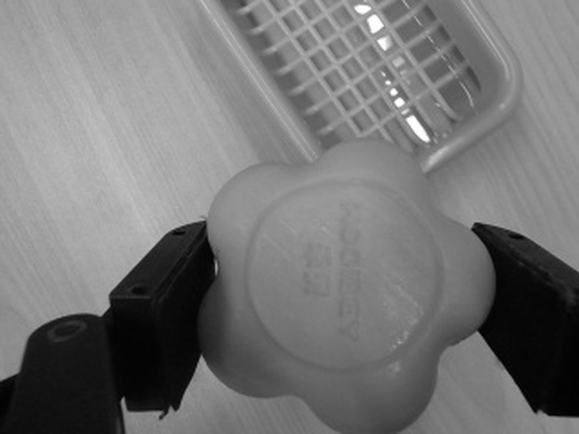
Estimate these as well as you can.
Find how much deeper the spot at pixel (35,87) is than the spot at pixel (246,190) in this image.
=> approximately 9.9 cm
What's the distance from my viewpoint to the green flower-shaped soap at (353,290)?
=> approximately 7.0 cm
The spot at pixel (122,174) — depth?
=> approximately 17.4 cm
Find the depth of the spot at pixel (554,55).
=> approximately 16.9 cm
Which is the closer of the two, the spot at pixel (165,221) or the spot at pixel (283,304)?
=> the spot at pixel (283,304)
